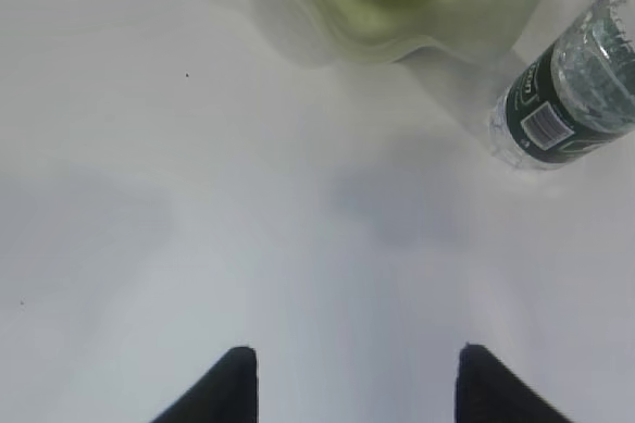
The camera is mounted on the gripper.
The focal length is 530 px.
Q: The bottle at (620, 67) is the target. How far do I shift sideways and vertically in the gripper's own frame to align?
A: 0.110 metres right / 0.060 metres up
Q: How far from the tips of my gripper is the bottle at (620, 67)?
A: ~0.185 metres
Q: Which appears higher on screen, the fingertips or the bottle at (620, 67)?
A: the bottle at (620, 67)
